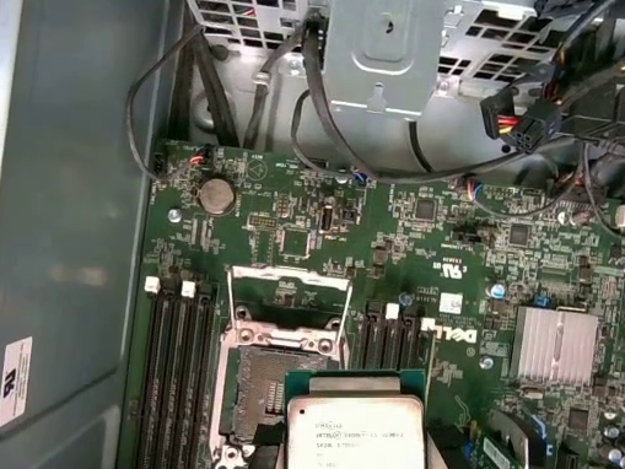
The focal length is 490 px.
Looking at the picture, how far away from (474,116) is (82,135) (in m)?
0.223

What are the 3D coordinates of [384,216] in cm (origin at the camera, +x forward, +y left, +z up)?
(28.9, -4.3, 1.0)

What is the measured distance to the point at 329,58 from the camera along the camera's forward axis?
0.684ft

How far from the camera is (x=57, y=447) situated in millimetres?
216

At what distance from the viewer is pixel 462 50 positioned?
0.860ft

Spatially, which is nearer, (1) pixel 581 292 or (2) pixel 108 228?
(2) pixel 108 228

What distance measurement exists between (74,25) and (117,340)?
16.2cm

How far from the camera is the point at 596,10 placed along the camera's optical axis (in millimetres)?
202

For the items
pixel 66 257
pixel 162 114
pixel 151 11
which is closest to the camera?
pixel 66 257

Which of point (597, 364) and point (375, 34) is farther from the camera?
point (597, 364)

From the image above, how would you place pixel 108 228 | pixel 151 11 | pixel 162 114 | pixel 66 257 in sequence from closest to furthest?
pixel 66 257, pixel 108 228, pixel 151 11, pixel 162 114

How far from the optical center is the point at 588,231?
0.287m

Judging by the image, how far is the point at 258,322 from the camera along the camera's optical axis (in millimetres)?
277

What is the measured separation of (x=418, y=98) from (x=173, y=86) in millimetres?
166

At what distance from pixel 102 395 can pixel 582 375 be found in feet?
0.888

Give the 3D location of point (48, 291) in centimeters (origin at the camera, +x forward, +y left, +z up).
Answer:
(19.5, 10.6, -2.3)

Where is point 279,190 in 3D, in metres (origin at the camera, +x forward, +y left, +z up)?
(0.289, 0.019, 0.026)

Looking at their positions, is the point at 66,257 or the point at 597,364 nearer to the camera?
the point at 66,257

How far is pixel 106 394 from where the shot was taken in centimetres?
26.3

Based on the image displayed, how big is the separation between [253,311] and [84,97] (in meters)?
0.144

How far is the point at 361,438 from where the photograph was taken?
0.464 feet

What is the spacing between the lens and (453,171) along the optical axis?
0.281 m

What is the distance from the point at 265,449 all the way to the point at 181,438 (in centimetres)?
18.0
